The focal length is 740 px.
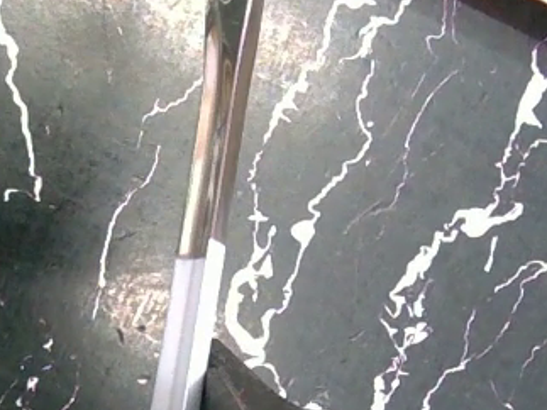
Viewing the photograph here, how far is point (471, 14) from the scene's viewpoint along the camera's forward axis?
23.2 centimetres

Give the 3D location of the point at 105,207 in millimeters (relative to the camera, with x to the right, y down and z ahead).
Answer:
(-48, 1, 206)

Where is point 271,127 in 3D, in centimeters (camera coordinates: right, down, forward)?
(-0.2, -2.2, 21.8)

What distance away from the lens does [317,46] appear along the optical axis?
0.716 feet

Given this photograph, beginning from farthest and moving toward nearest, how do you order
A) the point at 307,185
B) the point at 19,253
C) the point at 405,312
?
1. the point at 405,312
2. the point at 307,185
3. the point at 19,253

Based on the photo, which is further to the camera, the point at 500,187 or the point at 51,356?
the point at 500,187

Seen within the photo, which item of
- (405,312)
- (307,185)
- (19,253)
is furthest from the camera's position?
(405,312)

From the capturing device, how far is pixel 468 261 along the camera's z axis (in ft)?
0.819

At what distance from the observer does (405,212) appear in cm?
23.8

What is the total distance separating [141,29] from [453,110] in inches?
3.80

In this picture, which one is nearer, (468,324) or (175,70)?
(175,70)

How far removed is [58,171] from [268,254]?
6.8 centimetres

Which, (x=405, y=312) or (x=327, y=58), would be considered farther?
(x=405, y=312)

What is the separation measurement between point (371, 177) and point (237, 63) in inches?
4.22

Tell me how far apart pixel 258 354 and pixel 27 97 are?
0.105 m

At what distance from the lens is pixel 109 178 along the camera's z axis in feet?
0.673

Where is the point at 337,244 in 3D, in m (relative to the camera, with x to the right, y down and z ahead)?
(0.018, 0.012, 0.233)

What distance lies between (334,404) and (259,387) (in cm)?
13.9

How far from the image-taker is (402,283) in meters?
0.243

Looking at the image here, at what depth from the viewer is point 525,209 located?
252 millimetres

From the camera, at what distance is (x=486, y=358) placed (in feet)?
0.852

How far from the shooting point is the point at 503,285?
10.07 inches

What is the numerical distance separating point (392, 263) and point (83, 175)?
0.100 metres
